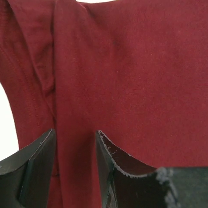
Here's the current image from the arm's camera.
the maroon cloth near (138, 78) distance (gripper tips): 7.7 centimetres
